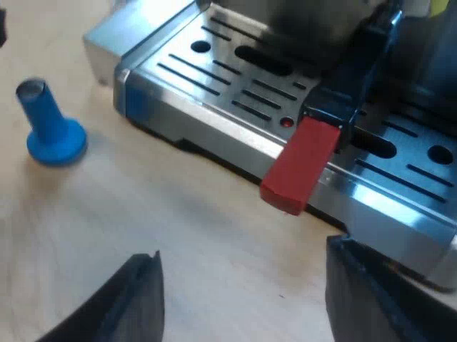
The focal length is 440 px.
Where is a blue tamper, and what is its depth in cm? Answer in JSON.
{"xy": [51, 128], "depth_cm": 36.8}
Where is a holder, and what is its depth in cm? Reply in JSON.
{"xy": [335, 107], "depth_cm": 21.0}
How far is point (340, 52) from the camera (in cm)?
38.7
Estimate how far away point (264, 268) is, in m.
0.332
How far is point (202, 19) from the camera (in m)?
0.421
